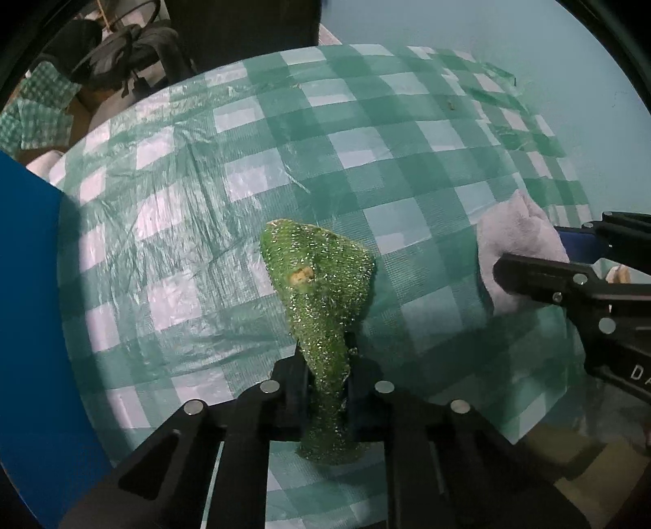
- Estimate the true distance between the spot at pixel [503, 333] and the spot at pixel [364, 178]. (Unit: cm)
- Approximately 13.6cm
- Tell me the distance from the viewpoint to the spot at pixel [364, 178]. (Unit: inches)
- Approximately 5.5in
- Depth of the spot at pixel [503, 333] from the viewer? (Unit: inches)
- Approximately 5.2in
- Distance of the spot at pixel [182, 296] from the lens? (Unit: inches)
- Approximately 4.8in
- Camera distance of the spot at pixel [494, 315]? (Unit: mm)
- Approximately 132mm
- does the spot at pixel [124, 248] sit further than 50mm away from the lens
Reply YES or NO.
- YES
